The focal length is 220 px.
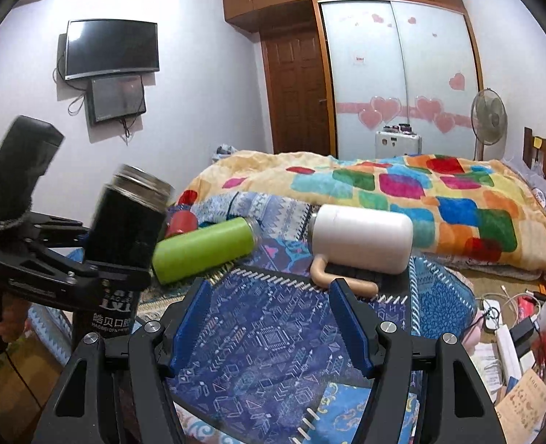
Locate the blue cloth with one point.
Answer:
(275, 336)

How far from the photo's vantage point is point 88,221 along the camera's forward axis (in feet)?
3.227

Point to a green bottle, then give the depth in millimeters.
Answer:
(202, 247), 312 millimeters

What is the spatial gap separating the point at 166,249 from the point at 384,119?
2062 mm

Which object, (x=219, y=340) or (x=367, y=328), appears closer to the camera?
(x=367, y=328)

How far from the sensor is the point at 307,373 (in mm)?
170

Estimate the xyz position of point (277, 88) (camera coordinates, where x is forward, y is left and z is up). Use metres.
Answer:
(2.528, -0.070, 1.714)

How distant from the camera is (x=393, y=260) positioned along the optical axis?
247mm

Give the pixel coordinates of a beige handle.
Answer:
(352, 284)

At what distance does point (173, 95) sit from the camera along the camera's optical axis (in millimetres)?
1432

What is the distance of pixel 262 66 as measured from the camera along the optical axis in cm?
243.7

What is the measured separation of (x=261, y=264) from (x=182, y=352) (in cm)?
27.4

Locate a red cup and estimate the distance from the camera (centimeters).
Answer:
[181,220], 39.4 centimeters

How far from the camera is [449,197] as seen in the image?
56.4 centimetres

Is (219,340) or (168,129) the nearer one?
(219,340)

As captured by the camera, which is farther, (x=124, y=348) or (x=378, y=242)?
(x=378, y=242)

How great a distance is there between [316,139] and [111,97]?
229.3 centimetres

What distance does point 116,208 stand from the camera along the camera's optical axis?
0.126 metres

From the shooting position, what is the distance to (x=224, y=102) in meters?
2.021

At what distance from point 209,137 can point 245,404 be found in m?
2.069

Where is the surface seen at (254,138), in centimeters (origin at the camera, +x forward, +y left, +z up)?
(262.0, 22.6, 101.9)
